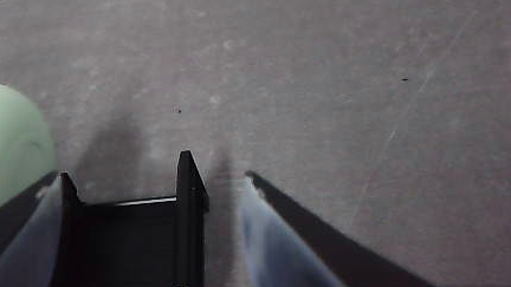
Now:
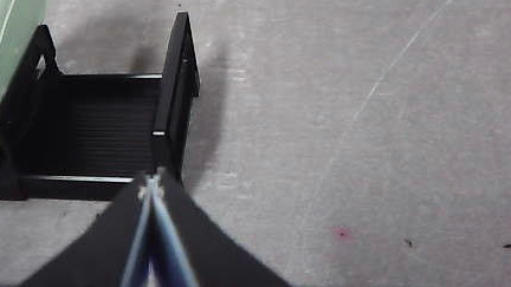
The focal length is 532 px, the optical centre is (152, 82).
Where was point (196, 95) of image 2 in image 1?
[207, 210]
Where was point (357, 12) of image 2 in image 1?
[341, 107]
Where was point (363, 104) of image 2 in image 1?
[356, 208]
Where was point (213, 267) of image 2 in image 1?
on the gripper
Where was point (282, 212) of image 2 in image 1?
out of view
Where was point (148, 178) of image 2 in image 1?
on the gripper
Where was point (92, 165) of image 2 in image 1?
out of view
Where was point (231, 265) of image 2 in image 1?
on the gripper
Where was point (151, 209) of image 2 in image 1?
on the gripper
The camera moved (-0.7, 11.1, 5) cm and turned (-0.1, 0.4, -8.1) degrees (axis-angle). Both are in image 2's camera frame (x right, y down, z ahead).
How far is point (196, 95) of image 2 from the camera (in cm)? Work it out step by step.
Same point in image 1: (207, 210)
Lens distortion: small
Without the rotation = (207, 210) rotated by (0.1, -0.4, 8.1) degrees = (185, 215)
Shift in y = 215 − 95 = 120 px
Pixels from centre = 215 − 82 = 133 px
Depth = (focal length × move down − pixels from centre × move ahead) ÷ shift = (532 × 11.1 − 133 × 5) ÷ 120 = (5905.2 − 665) ÷ 120 = 5240.2 ÷ 120 = 43.7 cm
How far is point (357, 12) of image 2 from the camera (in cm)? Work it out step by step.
Same point in image 1: (341, 107)
Lens distortion: small
Without the rotation = (341, 107) rotated by (0.1, -0.4, 8.1) degrees = (331, 132)
Shift in y = 132 − 12 = 120 px
Pixels from centre = 132 − 82 = 50 px
Depth = (focal length × move down − pixels from centre × move ahead) ÷ shift = (532 × 11.1 − 50 × 5) ÷ 120 = (5905.2 − 250) ÷ 120 = 5655.2 ÷ 120 = 47.1 cm
